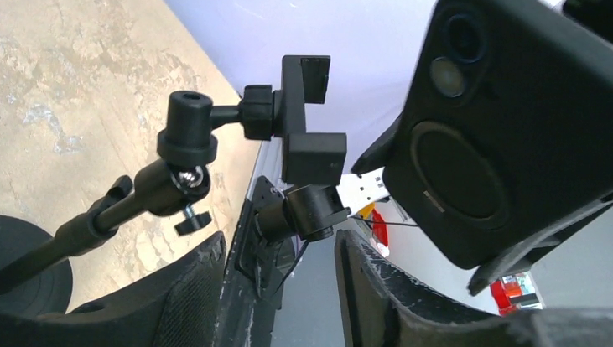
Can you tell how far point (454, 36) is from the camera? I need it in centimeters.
about 11.6 cm
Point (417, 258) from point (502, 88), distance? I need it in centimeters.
about 307.8 cm
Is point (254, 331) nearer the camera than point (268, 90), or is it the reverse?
point (268, 90)
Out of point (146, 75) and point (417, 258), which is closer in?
point (146, 75)
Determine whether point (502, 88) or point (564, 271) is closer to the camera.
point (502, 88)
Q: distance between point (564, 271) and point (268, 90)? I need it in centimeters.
about 320.2 cm
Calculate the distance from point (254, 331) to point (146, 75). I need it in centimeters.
about 38.6 cm
